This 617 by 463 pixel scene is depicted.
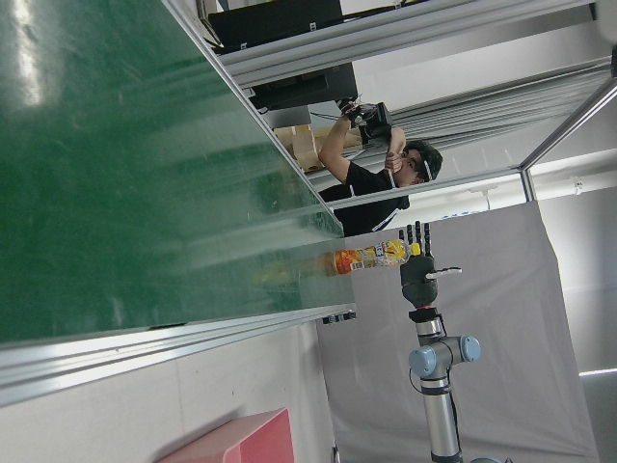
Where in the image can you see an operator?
(371, 184)

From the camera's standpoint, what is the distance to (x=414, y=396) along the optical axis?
1670 millimetres

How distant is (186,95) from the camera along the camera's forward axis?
33.3cm

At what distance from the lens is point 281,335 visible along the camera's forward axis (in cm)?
124.6

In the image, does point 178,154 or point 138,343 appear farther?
point 178,154

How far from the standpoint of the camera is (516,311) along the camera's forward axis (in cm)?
164.0

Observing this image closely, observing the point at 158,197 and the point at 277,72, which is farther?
the point at 277,72

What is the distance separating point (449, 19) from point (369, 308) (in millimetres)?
1204

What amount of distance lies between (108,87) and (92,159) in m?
0.048

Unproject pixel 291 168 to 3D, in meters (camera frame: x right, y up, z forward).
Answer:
(-0.031, 0.108, 0.764)

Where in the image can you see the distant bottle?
(371,258)

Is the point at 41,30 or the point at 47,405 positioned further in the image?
the point at 47,405

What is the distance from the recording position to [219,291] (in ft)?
1.098

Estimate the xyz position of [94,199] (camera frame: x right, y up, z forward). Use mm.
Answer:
(-97, 14, 200)

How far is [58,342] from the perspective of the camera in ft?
0.547

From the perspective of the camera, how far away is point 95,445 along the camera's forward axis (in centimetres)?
47.2

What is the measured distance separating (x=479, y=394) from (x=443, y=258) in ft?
1.686

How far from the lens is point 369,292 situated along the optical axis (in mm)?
1748

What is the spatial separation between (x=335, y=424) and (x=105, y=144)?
1.717 metres
